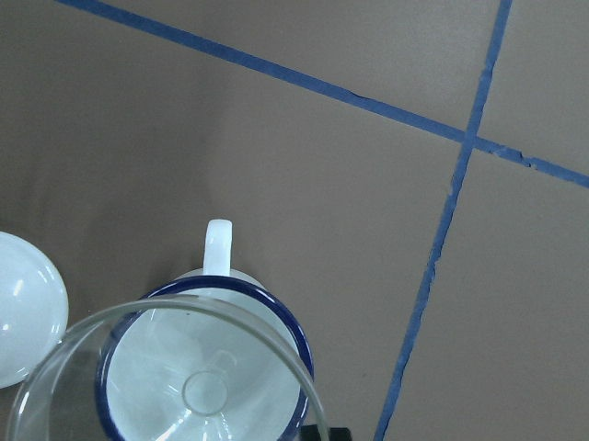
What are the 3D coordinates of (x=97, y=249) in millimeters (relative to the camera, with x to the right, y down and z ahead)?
(-140, 19, 303)

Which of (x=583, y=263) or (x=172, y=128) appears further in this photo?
(x=583, y=263)

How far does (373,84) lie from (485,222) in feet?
0.472

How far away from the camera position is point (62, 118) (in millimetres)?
297

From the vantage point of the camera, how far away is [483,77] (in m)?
0.343

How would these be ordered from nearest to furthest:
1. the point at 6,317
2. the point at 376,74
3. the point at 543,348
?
the point at 6,317
the point at 376,74
the point at 543,348

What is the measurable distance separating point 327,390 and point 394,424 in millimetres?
63

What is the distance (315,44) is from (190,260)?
187mm

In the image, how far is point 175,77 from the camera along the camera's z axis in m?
0.308

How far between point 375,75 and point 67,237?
256 mm

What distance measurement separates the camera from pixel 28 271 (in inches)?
11.28

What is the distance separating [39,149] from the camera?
0.296 metres

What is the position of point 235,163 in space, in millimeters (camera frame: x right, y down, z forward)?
(-44, -44, 316)

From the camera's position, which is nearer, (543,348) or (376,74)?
(376,74)

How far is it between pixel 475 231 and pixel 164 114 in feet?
0.846

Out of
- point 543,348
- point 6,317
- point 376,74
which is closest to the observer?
point 6,317

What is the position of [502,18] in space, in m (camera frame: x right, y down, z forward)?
(0.169, -0.165, 0.345)

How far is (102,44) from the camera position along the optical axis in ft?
0.984

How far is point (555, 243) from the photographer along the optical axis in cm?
35.7

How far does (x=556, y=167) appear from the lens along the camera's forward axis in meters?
0.355

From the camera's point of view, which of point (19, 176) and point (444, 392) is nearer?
point (19, 176)

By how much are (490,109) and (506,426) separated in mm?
263

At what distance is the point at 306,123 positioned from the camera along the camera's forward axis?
323 millimetres
